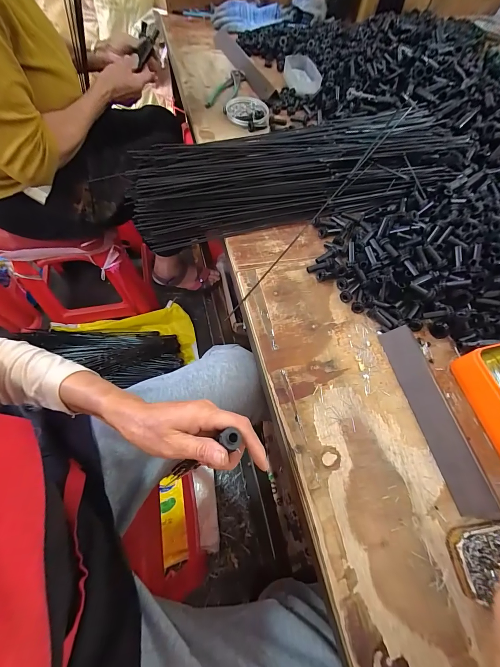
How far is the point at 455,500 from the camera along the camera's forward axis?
32.6 cm

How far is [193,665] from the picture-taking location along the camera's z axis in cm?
32.8

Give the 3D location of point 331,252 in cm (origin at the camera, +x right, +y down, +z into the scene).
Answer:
(12.9, -13.1, 45.3)

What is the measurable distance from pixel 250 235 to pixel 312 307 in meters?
0.160

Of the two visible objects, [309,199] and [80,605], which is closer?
[80,605]

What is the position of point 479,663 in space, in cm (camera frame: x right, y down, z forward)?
(20.9, 29.8, 27.7)

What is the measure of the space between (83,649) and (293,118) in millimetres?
903

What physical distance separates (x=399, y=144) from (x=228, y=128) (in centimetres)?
33.8

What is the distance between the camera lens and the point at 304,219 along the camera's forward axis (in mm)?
480

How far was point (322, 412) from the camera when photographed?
1.188ft

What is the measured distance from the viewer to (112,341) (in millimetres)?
1078

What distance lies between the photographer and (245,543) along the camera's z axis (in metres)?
0.897

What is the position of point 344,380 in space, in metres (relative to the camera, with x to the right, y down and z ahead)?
(0.122, 0.059, 0.380)

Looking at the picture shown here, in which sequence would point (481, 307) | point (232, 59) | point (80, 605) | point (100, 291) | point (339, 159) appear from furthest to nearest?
point (100, 291), point (232, 59), point (339, 159), point (481, 307), point (80, 605)

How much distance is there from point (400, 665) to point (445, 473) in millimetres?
176

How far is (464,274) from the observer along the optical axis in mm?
411

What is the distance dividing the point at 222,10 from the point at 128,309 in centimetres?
92.1

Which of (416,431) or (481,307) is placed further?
(481,307)

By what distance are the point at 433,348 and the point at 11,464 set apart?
1.602 ft

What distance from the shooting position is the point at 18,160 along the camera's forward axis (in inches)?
19.32

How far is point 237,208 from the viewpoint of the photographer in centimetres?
46.2

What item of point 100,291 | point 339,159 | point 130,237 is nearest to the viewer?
point 339,159
